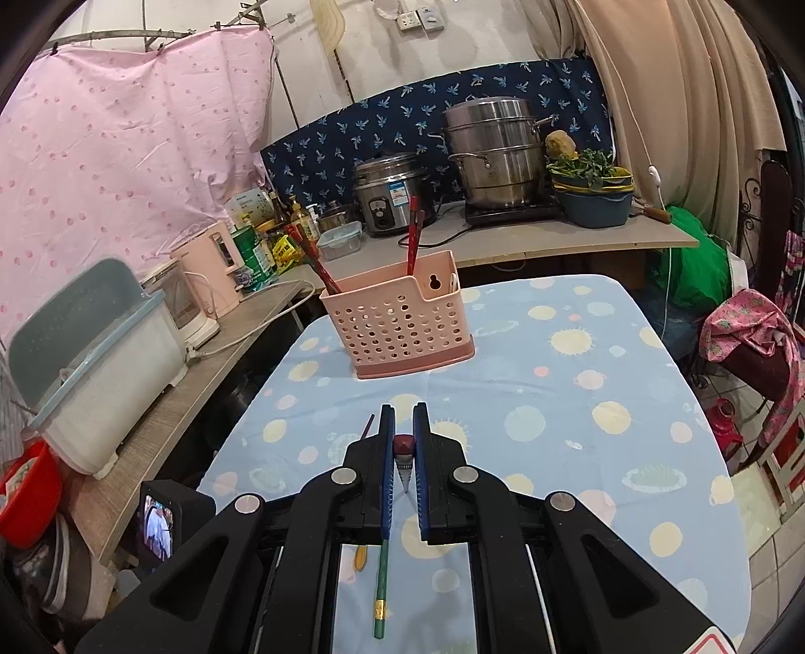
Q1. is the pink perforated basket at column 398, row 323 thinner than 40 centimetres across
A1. yes

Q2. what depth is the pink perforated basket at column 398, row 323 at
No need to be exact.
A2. approximately 42 centimetres

